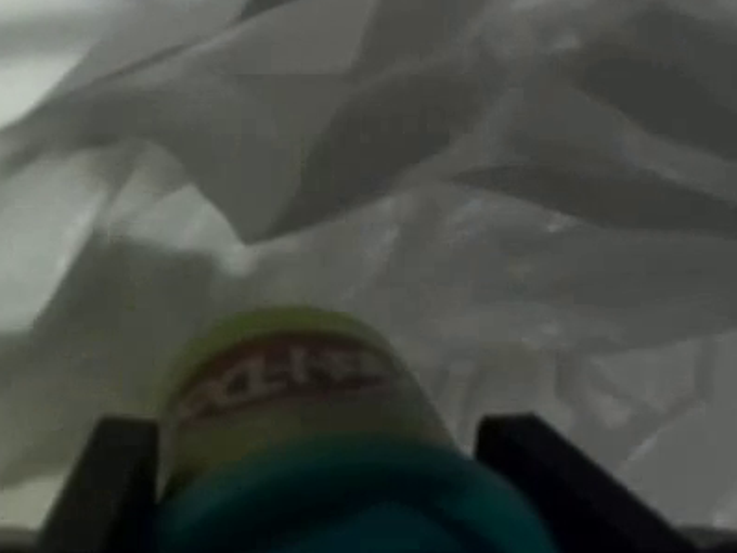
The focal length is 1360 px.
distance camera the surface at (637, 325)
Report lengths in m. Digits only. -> 0.224
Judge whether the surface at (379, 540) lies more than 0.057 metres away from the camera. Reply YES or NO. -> YES
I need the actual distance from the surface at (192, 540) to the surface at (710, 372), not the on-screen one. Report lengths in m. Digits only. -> 0.113
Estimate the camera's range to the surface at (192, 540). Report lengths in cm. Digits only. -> 14.1
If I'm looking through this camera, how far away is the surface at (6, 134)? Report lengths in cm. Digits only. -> 19.2
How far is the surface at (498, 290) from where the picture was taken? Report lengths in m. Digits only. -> 0.218
